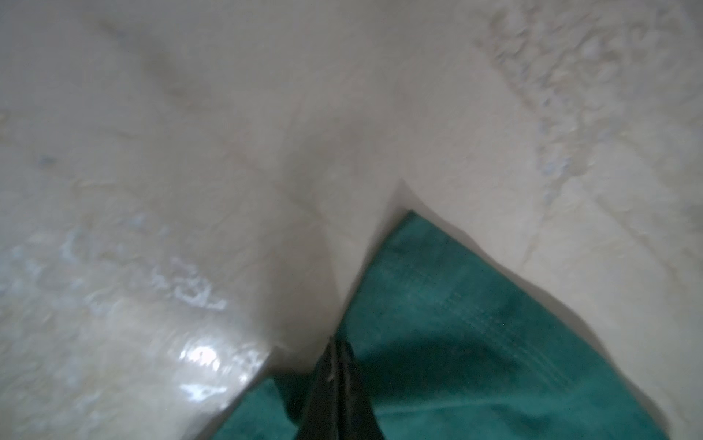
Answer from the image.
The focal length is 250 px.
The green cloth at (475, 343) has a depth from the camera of 4.0 inches.
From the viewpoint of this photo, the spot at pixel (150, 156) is 3.2 inches away.
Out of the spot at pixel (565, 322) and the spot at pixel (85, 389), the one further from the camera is the spot at pixel (565, 322).
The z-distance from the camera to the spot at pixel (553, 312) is 4.3 inches.
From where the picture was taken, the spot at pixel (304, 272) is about 3.6 inches away.
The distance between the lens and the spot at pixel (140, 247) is 3.3 inches.
